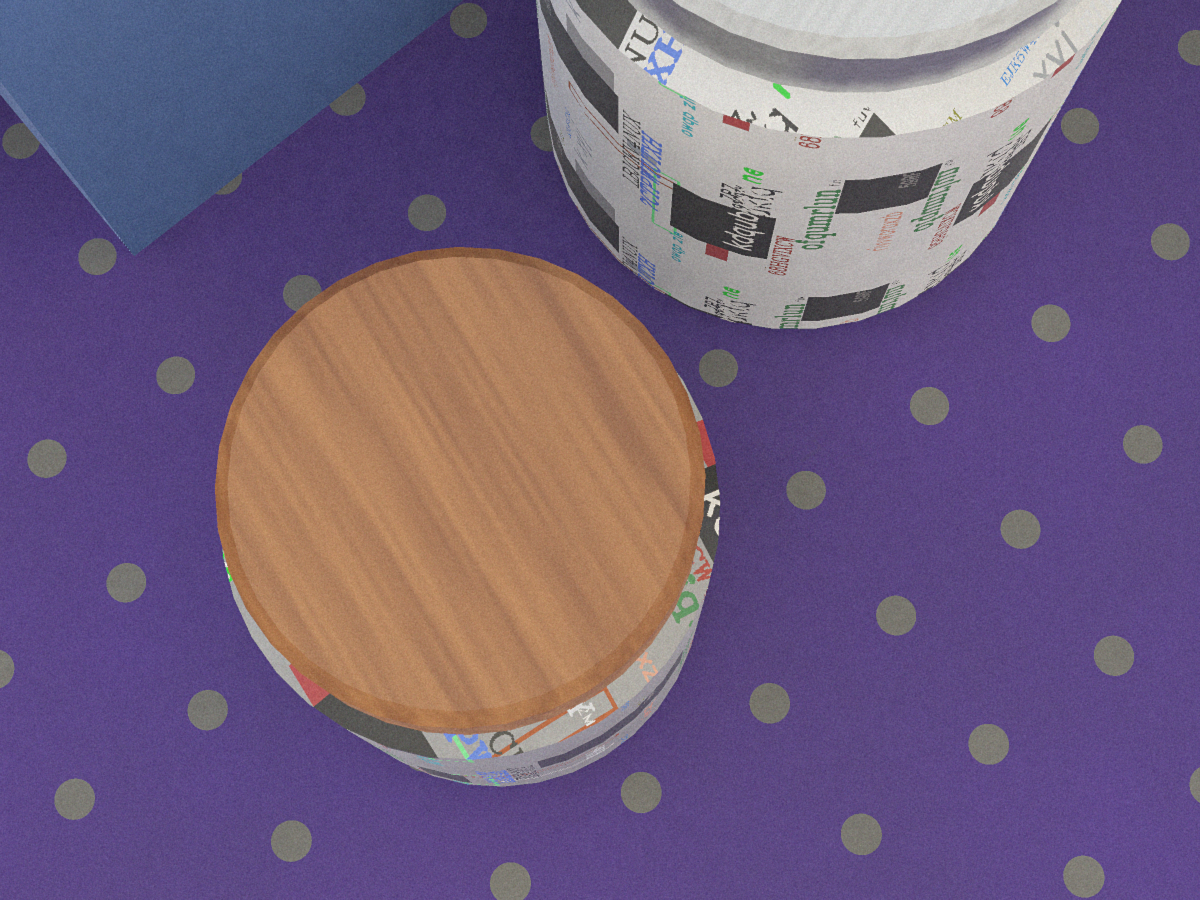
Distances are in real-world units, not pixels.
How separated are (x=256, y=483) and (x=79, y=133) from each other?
0.287ft

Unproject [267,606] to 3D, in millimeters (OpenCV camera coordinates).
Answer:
(-42, 20, 262)

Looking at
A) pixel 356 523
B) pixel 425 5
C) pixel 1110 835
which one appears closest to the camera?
pixel 356 523

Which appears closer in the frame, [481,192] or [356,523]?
[356,523]

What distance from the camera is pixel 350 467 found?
0.871ft

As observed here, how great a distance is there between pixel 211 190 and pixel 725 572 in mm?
116

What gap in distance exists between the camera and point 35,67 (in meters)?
0.298

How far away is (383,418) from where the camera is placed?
0.875ft

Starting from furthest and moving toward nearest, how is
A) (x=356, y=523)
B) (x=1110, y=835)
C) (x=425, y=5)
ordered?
(x=425, y=5), (x=1110, y=835), (x=356, y=523)

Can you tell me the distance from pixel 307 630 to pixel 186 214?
13.8 cm

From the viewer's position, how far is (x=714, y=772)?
0.354 metres

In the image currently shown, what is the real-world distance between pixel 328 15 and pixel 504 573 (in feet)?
0.427

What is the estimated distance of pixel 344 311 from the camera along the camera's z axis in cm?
27.0

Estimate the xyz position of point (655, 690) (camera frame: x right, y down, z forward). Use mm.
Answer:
(8, 36, 306)

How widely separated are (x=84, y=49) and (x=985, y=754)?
0.617 feet

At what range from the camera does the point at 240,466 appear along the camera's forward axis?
266 millimetres

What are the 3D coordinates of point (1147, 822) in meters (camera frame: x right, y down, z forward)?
(0.094, 0.064, 0.352)

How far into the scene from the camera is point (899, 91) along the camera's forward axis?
26.9cm

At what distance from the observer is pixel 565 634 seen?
0.261 meters

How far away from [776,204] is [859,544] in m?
0.083

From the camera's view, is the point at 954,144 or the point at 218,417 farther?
the point at 218,417

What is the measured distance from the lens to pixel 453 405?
267mm
